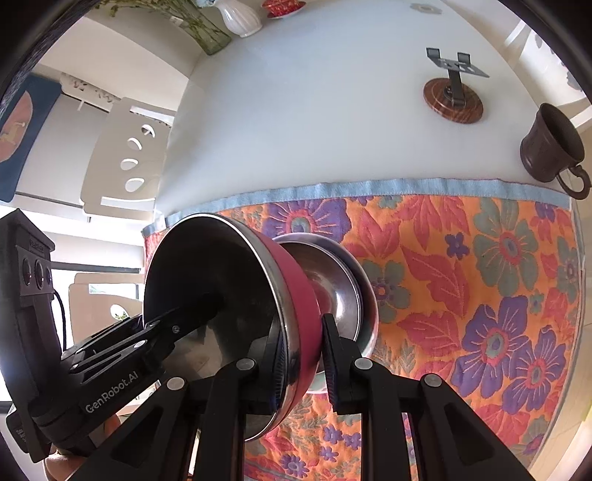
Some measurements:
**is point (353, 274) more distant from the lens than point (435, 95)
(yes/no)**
No

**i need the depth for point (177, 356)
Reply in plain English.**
I'd estimate 13.4 centimeters.

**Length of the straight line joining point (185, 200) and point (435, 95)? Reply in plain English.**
My estimate is 45.4 centimeters.

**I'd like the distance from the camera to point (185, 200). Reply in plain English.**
The camera is 38.1 centimeters from point (185, 200).

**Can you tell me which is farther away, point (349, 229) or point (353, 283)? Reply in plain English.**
Point (349, 229) sits farther back.

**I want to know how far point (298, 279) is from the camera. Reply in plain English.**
It's roughly 10.1 centimeters from the lens.

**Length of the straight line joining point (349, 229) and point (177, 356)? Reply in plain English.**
That's roughly 21.1 centimeters.

